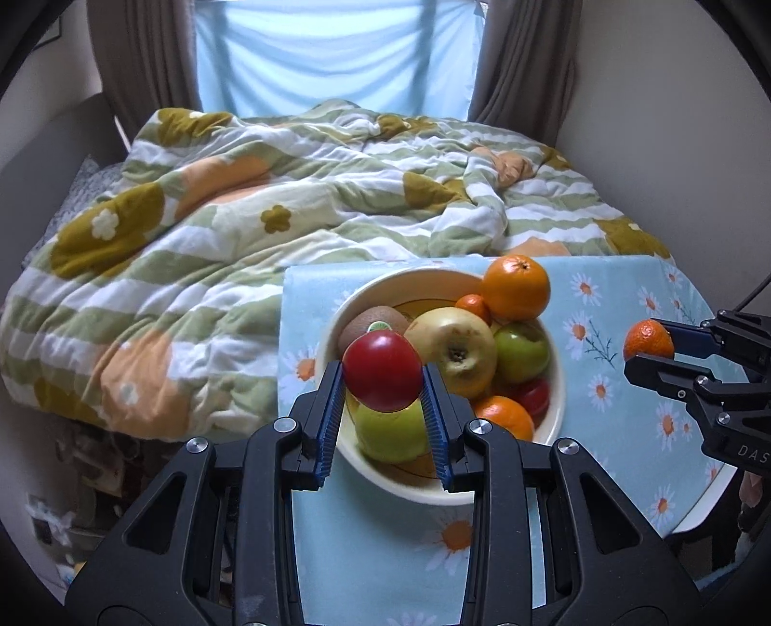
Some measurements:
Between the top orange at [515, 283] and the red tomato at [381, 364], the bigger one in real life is the top orange.
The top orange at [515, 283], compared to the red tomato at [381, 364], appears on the right side in the image.
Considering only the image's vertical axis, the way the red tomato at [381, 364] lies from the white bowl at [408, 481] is up.
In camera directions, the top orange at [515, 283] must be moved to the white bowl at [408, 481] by 81 mm to the left, 132 mm down and 37 mm back.
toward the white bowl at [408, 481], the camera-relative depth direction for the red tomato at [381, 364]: farther
